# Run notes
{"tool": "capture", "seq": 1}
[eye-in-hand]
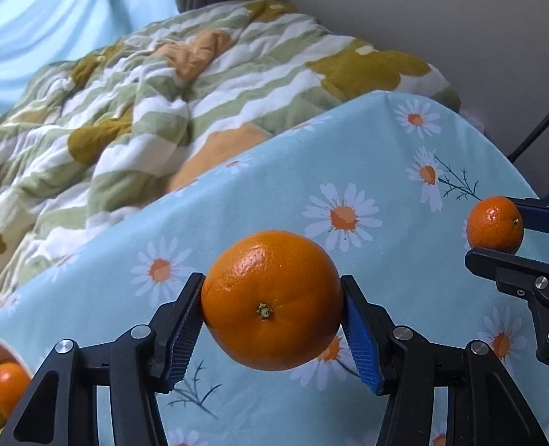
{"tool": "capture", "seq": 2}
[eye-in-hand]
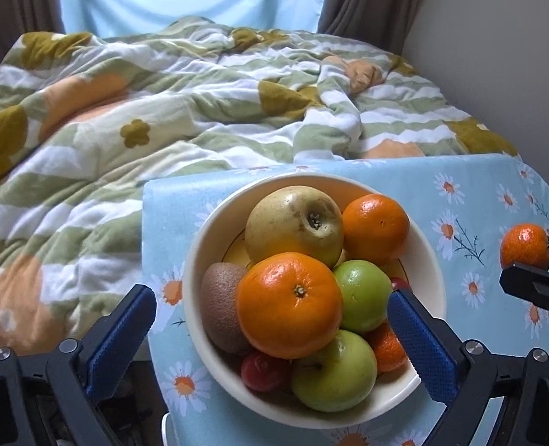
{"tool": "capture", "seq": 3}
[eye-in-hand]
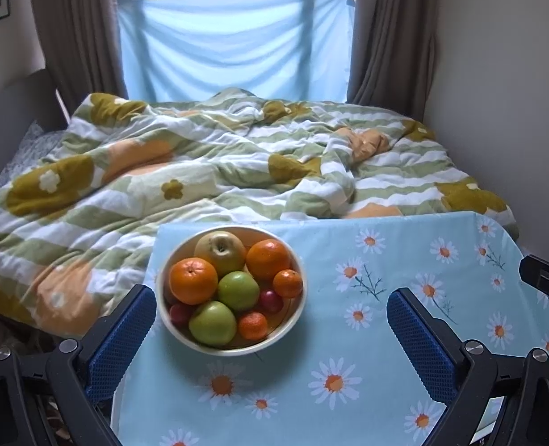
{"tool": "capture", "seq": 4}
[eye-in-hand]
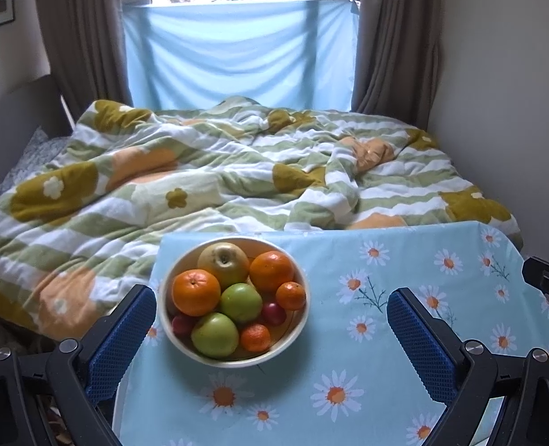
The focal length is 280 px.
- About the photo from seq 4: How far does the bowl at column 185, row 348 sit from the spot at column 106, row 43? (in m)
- 1.444 m
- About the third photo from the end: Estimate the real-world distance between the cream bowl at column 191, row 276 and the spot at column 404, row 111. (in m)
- 0.830 m
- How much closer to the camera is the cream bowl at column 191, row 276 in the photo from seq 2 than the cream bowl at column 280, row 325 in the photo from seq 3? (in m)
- 0.156 m
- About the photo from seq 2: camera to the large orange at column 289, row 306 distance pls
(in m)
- 0.123 m
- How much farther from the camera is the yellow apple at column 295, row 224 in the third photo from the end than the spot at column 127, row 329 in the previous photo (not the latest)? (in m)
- 0.083 m
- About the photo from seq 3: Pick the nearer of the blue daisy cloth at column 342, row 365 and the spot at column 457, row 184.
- the blue daisy cloth at column 342, row 365
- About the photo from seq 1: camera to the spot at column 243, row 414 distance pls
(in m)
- 0.150 m
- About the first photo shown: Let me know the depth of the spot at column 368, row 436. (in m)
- 0.137 m
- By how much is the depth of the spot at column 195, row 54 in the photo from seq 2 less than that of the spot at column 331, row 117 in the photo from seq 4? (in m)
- 0.550 m
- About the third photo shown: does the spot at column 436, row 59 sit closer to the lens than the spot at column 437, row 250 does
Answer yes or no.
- no
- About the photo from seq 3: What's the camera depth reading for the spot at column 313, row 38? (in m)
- 1.256 m
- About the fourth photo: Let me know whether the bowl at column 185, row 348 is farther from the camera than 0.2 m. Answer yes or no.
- yes
